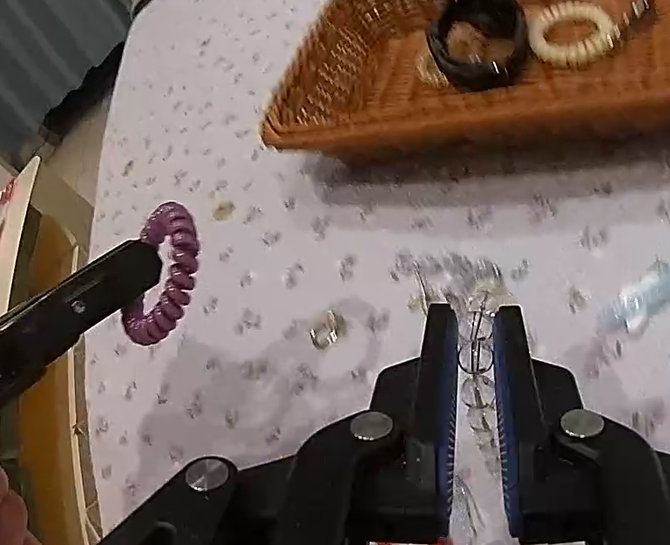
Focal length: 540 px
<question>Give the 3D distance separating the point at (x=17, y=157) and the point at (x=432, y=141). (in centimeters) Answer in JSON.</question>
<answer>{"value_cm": 274.8}</answer>
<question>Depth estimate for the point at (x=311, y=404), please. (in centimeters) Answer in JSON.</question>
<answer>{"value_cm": 27.6}</answer>
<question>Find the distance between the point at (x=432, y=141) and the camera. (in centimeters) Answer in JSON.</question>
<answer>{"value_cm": 29.3}</answer>
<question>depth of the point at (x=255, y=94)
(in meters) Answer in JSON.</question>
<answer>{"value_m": 0.489}</answer>
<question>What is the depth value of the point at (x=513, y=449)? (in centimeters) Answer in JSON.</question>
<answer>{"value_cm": 7.8}</answer>
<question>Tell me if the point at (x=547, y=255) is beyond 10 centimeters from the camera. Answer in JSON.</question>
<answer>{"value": true}</answer>
